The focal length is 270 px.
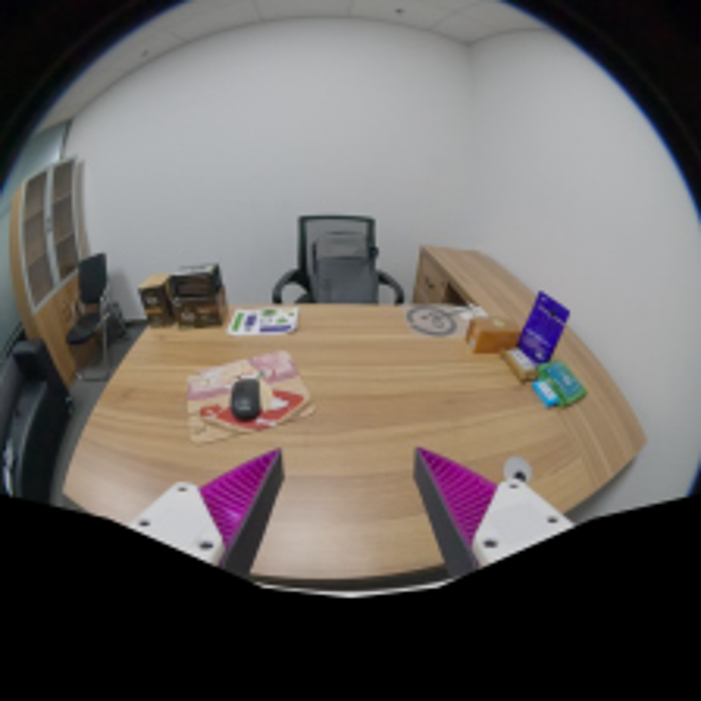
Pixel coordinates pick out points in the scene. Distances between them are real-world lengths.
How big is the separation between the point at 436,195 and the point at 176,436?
1.961m

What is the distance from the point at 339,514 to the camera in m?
0.360

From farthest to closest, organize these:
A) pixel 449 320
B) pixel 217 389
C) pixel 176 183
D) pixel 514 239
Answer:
pixel 176 183, pixel 514 239, pixel 449 320, pixel 217 389

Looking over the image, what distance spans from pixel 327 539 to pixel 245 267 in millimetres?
1890

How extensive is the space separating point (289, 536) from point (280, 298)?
107.2 cm

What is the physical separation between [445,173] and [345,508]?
1.977 metres

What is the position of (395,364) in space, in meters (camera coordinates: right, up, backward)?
(0.107, -0.037, -0.645)

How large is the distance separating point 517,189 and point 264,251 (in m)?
1.693

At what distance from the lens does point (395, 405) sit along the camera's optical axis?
544 millimetres

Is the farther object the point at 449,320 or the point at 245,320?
the point at 449,320

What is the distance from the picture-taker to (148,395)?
1.625 ft

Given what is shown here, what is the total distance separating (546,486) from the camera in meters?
0.373

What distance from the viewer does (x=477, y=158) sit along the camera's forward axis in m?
1.406

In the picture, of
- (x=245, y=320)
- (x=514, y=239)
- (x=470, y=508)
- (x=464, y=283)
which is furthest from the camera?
(x=514, y=239)

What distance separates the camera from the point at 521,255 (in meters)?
1.216

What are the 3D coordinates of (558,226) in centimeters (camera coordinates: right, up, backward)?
(95.6, 56.3, -87.8)

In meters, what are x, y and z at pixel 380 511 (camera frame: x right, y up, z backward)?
(0.045, -0.249, -0.366)

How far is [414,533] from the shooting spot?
1.099 ft

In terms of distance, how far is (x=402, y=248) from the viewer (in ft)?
6.112

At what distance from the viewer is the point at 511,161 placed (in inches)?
41.94

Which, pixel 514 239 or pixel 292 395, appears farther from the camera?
pixel 514 239

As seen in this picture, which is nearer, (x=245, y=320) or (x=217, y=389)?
(x=217, y=389)

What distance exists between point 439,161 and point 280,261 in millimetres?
1345
